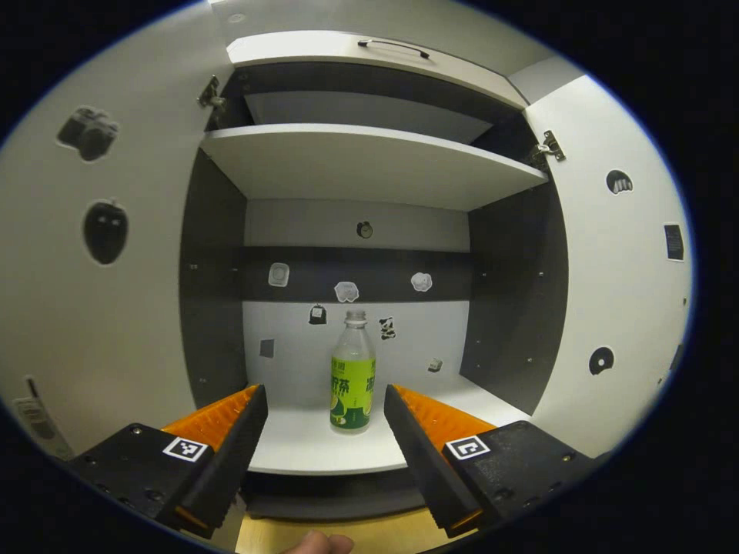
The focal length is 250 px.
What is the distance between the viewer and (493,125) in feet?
1.171

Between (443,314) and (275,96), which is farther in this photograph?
(443,314)

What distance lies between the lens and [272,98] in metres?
0.288

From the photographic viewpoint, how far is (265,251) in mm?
429

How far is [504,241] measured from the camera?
41.6cm

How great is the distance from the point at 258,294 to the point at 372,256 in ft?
0.773

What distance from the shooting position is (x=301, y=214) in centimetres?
45.0

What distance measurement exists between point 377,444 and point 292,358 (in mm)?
250

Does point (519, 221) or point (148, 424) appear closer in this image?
point (148, 424)

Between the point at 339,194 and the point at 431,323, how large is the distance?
35.1 cm

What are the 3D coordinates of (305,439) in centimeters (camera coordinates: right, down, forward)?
(-7.8, 26.6, 27.2)

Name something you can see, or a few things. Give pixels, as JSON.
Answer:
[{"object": "handle", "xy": [425, 55]}, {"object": "clear bottle", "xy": [352, 371]}]

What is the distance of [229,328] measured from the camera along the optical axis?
1.100 ft

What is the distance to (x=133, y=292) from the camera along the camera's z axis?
10.2 cm

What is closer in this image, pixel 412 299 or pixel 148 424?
pixel 148 424

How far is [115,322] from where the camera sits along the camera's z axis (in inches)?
3.23

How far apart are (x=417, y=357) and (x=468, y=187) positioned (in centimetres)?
39.5

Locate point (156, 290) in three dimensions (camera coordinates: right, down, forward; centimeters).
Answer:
(-15.5, 1.1, 13.1)
